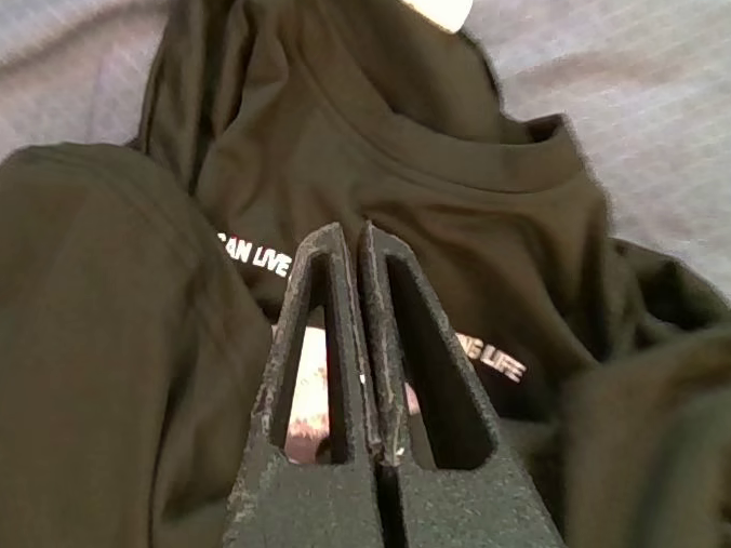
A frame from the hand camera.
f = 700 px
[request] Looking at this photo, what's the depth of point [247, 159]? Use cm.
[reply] Maybe 27.0 cm.
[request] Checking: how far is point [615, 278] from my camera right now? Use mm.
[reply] It's 275 mm away.
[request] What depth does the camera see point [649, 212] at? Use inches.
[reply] Close to 12.0 in.
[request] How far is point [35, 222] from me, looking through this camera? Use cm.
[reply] About 24.6 cm from the camera.
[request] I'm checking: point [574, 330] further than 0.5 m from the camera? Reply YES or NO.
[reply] NO.
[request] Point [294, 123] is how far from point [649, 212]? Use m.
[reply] 0.155 m
